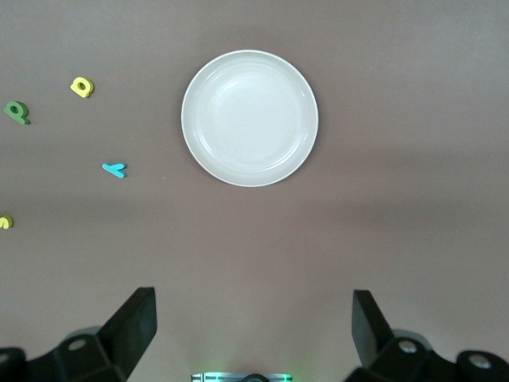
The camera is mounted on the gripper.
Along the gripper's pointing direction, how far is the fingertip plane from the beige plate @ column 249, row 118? Approx. 354 mm.
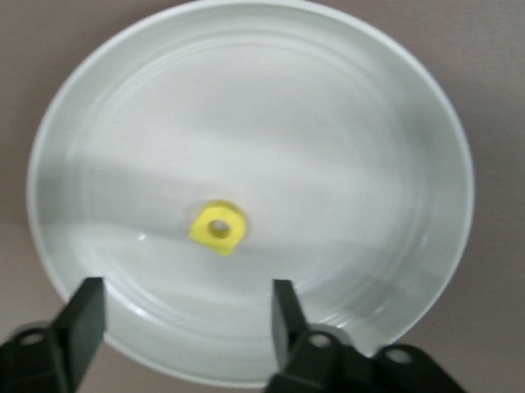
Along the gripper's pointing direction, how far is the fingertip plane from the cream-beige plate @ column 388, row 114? Approx. 27 mm.
